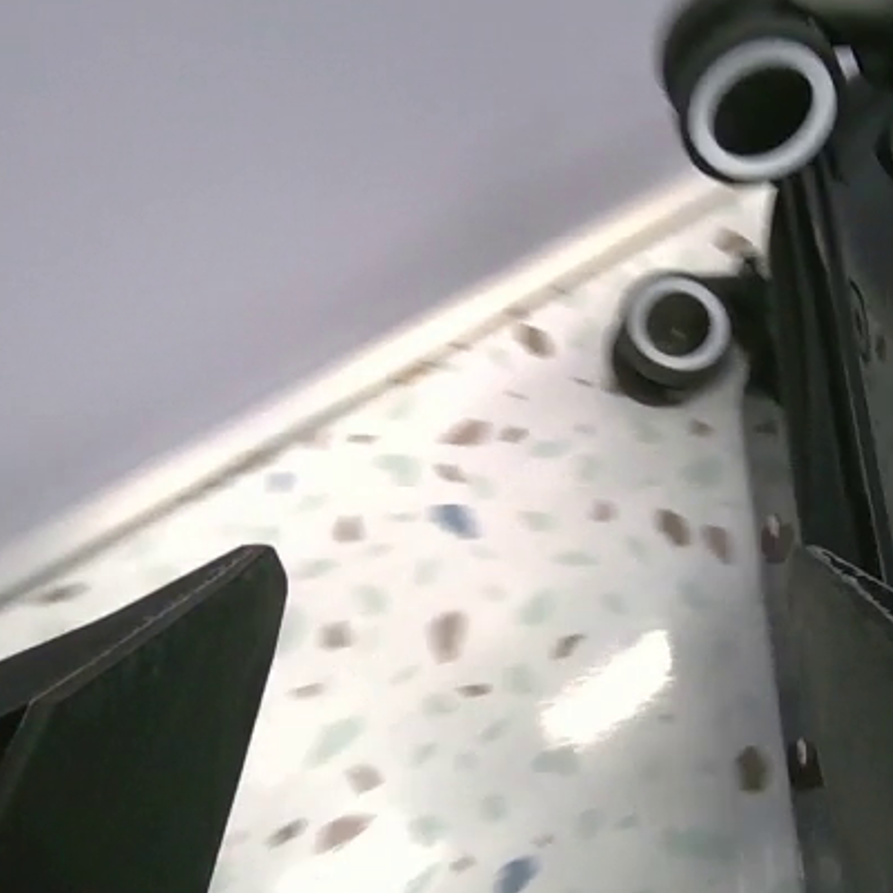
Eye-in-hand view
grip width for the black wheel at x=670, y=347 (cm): 5.6
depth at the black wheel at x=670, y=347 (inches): 17.2
